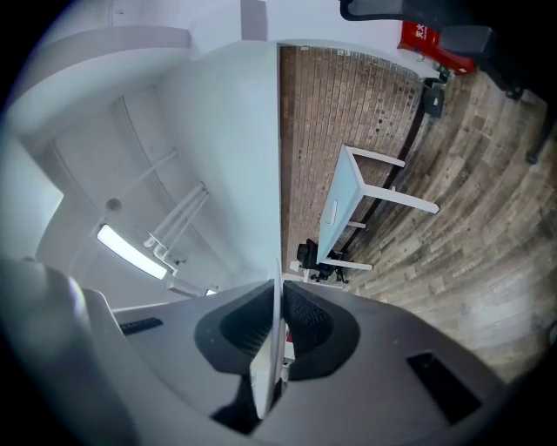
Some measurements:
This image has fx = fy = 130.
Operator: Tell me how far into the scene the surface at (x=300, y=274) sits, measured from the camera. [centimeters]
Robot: 483.3 cm.
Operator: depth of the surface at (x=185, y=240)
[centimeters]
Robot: Depth: 232.4 cm.
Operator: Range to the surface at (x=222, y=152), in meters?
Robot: I'd estimate 1.532 m.
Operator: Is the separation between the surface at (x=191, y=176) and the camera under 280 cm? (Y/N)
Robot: Y
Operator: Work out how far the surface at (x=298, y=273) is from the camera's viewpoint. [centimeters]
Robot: Looks like 483.0 cm.
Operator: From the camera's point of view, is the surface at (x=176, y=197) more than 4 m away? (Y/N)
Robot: N
